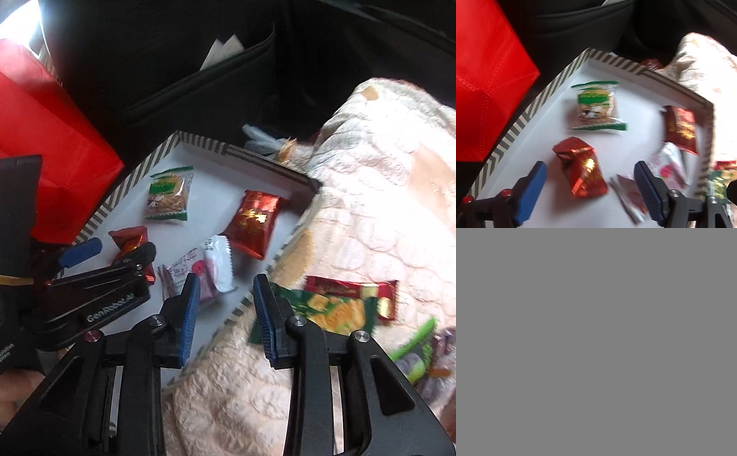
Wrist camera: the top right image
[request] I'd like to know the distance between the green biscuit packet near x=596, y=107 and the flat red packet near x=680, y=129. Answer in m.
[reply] about 0.107 m
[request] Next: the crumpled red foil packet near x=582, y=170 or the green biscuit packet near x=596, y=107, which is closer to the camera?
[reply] the crumpled red foil packet
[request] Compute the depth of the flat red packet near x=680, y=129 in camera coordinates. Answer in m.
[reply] about 0.160 m
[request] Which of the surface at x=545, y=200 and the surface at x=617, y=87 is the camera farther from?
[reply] the surface at x=617, y=87
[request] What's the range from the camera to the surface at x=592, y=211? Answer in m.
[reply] about 0.133 m
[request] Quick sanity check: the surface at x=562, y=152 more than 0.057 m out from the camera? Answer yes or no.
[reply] yes
